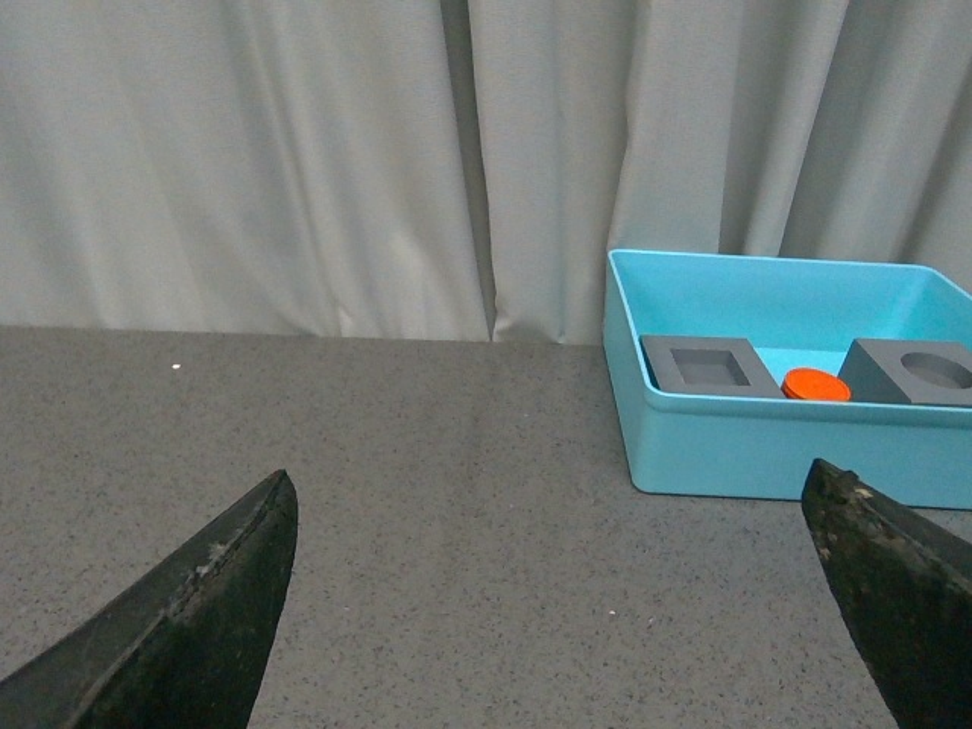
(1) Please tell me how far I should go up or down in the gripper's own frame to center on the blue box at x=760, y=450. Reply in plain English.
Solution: In the gripper's own frame, the vertical correction needed to align with the blue box at x=760, y=450 is 197 millimetres down.
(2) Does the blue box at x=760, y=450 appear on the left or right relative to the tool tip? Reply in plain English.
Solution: To bring the tool in line with the blue box at x=760, y=450, nudge it right.
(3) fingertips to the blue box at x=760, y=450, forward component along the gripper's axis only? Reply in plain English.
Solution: The gripper's remaining advance to be level with the blue box at x=760, y=450 is 268 millimetres.
